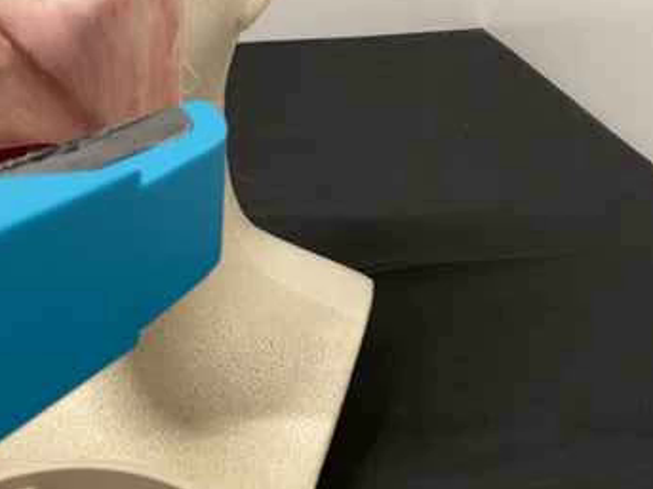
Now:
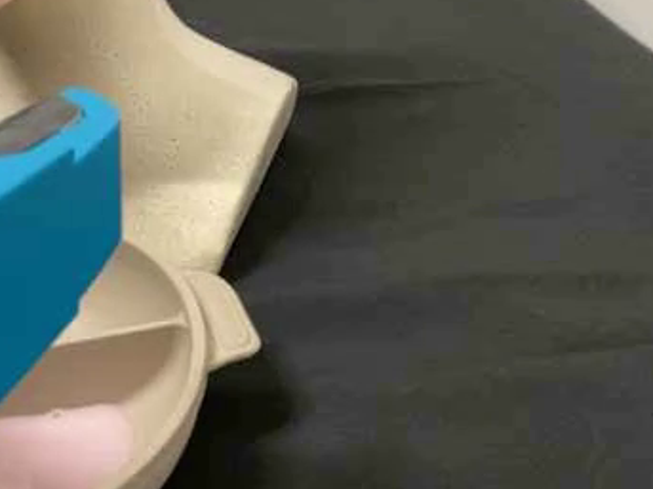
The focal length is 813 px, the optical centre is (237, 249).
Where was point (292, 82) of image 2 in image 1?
[370, 285]
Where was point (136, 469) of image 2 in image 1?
out of view
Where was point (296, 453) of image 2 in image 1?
out of view
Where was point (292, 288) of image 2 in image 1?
out of view
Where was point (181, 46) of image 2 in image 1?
[262, 261]
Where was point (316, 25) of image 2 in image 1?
[372, 185]
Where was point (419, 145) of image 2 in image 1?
[499, 340]
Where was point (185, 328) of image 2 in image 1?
out of view
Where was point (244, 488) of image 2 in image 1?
out of view
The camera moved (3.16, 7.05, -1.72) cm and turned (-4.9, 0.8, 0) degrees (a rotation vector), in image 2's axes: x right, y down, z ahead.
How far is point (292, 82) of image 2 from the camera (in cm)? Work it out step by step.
Same point in image 1: (370, 285)
Lens distortion: small
With the camera's turn undone = (370, 285) rotated by (4.9, -0.8, 0) degrees = (358, 215)
Disparity in y = 215 - 82 = 133 px
Pixels from centre = 215 - 249 = -34 px
Depth = (focal length * move down - pixels from centre * move ahead) / disparity = (813 * 7.05 - (-34) * (-1.72)) / 133 = (5731.65 - 58.48) / 133 = 5673.17 / 133 = 42.7 cm
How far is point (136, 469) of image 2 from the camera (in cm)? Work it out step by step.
Same point in image 1: out of view, so can't triangulate
Depth by eye ~ 23.0 cm
